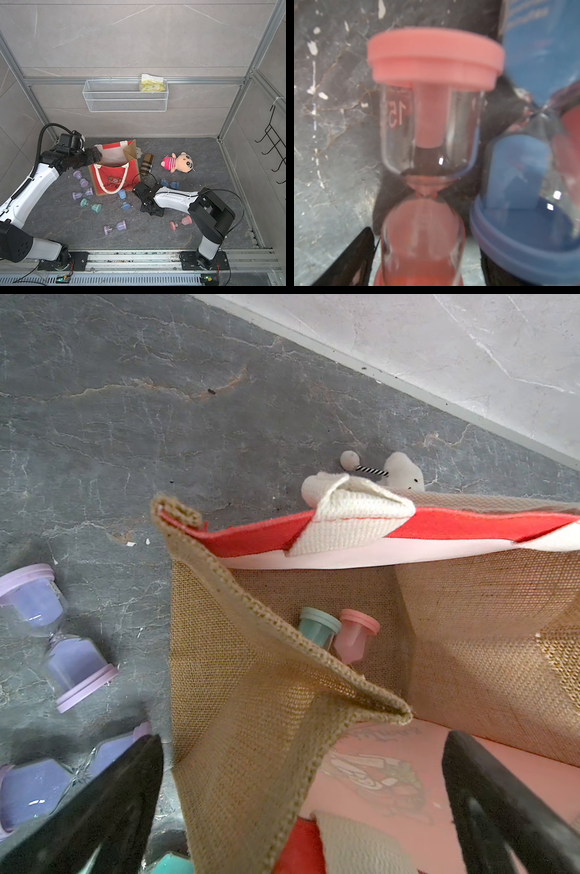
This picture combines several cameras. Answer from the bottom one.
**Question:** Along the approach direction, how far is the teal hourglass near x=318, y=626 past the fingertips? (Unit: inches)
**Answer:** 8.2 in.

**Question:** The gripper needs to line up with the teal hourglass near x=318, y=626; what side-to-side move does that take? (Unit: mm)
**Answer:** Right: 14 mm.

